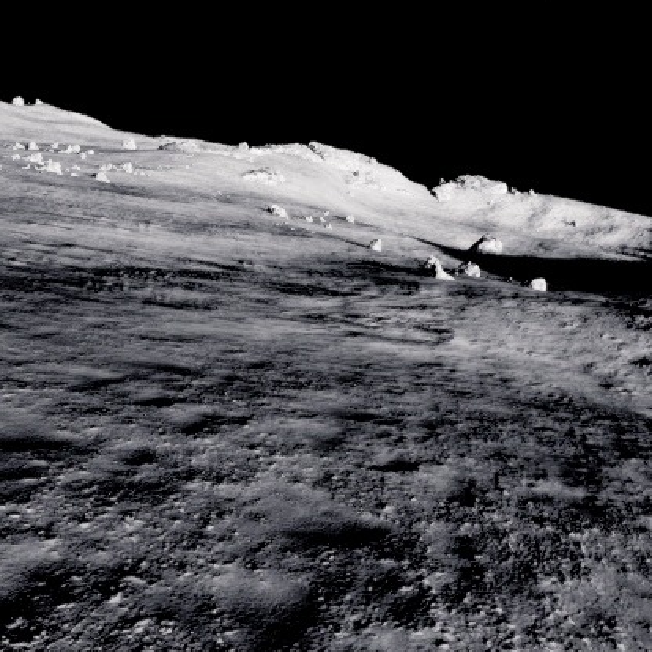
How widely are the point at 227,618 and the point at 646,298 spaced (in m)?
45.6

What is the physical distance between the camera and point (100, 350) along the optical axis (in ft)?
34.1

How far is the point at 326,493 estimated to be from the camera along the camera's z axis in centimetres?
672

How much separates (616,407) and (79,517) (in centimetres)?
1553

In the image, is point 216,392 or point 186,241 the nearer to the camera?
point 216,392

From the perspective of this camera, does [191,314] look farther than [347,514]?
Yes

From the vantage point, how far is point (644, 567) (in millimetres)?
6740

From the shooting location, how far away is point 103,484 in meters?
5.74

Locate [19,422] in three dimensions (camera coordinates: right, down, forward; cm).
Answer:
(-413, 129, 668)

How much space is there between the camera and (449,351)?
18646 mm

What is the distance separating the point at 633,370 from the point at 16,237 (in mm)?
26590

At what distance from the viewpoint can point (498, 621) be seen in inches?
200

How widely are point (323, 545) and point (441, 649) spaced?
1.51 meters

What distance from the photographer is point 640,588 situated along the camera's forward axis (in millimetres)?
6252

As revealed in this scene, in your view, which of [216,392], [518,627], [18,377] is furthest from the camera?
[216,392]

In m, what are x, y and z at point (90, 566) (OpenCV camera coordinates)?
(-2.07, 2.09, 4.48)

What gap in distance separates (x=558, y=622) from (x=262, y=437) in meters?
4.42

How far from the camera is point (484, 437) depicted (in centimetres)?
1034

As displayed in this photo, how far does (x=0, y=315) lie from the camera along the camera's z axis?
443 inches

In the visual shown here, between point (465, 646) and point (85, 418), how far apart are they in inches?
219

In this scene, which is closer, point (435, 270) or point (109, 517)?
point (109, 517)

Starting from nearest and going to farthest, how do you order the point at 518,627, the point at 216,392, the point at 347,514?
the point at 518,627
the point at 347,514
the point at 216,392

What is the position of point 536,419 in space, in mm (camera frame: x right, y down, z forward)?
(4950, 2178, 12403)
